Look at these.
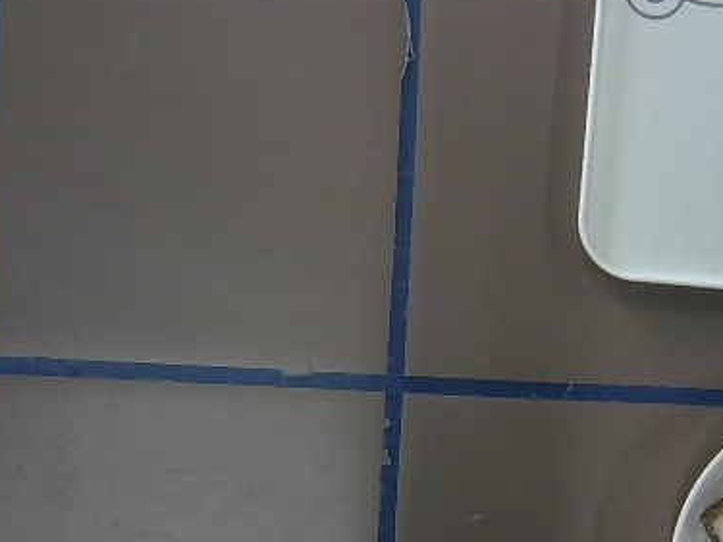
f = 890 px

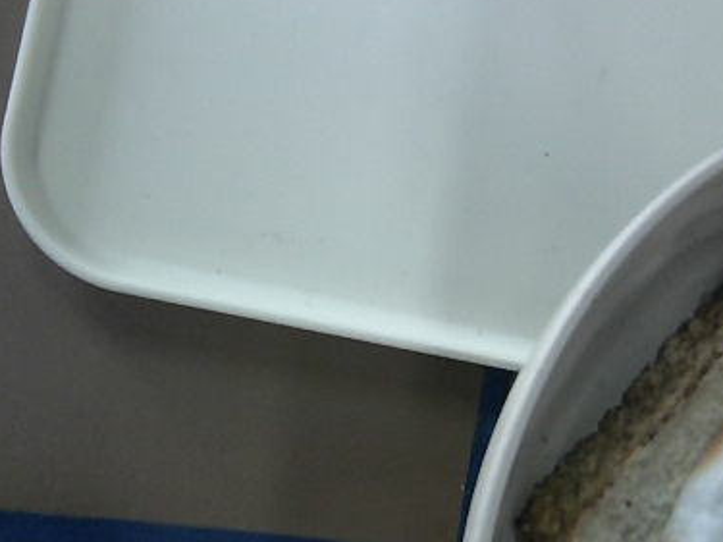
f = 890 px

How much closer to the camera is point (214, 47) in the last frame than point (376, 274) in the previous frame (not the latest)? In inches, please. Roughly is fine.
11
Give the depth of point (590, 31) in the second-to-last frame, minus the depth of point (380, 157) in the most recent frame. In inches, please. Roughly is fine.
11
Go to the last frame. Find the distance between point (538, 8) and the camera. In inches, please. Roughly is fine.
11
